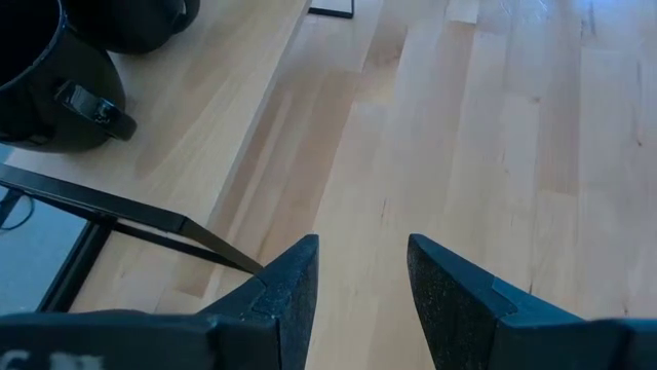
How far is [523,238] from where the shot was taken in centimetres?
36.2

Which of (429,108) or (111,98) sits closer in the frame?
(111,98)

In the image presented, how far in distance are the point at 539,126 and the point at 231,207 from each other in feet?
1.299

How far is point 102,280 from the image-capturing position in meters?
0.385

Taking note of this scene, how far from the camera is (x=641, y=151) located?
1.275ft

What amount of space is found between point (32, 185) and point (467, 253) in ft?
1.270

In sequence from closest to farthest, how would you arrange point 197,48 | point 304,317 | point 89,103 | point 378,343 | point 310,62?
point 304,317 < point 89,103 < point 197,48 < point 378,343 < point 310,62

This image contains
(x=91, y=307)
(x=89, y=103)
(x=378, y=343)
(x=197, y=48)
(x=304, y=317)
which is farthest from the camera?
(x=91, y=307)

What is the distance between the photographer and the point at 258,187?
16.31 inches

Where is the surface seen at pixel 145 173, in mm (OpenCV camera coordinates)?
(-147, -12, 261)

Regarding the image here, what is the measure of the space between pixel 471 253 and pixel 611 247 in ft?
0.480

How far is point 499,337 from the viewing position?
0.058 m

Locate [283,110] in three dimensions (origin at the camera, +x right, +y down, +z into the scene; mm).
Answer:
(-65, -107, 457)

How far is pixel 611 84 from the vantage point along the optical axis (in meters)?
0.427

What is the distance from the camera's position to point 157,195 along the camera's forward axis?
252 millimetres

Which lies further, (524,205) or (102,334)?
(524,205)

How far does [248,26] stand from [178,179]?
16.4 cm

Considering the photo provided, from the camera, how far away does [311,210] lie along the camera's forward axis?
15.61 inches

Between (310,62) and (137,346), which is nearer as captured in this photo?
(137,346)

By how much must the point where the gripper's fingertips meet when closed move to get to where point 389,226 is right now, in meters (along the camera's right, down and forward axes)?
(0.056, 0.024, 0.271)

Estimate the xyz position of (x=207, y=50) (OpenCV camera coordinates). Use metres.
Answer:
(-0.115, -0.128, 0.307)

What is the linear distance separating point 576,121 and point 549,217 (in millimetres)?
138

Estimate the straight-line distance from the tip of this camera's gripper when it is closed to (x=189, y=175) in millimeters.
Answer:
193

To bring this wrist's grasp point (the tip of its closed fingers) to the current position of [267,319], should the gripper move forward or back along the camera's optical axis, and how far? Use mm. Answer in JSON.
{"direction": "back", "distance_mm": 53}

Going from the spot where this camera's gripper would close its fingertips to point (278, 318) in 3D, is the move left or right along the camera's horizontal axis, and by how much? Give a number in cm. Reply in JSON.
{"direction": "left", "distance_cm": 1.9}

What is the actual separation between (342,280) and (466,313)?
0.303 meters

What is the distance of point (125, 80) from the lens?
0.301 m
